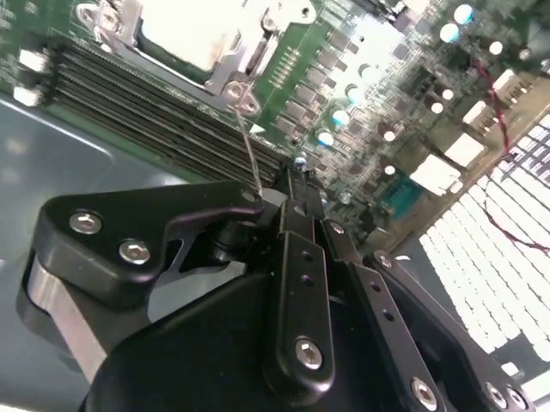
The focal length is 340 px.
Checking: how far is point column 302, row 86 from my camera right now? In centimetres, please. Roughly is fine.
Approximately 18 cm
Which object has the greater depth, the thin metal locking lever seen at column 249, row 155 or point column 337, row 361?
The thin metal locking lever seen at column 249, row 155
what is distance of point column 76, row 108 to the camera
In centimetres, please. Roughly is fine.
Approximately 19 cm
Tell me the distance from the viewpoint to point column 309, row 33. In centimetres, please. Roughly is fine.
Approximately 17 cm
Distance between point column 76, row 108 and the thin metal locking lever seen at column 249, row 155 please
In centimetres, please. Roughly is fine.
Approximately 10 cm
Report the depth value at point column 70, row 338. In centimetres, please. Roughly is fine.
Approximately 7 cm
